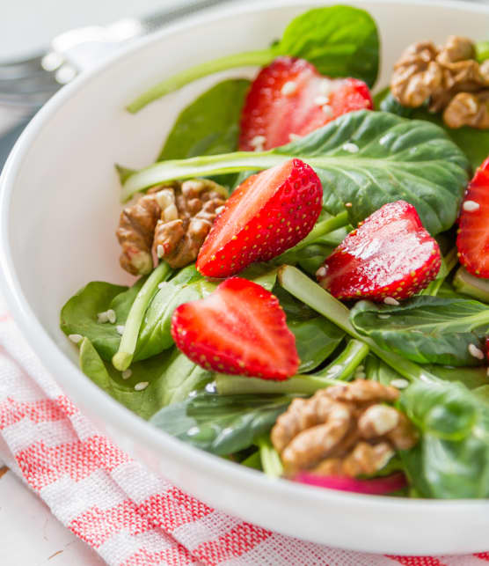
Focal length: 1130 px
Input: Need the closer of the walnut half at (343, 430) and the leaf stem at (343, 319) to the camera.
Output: The walnut half, I think.
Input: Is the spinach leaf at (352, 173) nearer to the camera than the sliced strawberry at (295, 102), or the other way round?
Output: That's the spinach leaf.
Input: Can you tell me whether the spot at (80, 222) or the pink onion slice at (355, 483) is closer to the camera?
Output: The pink onion slice at (355, 483).
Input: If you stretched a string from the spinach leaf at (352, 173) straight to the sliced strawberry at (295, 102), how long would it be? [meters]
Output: Roughly 0.050 m.
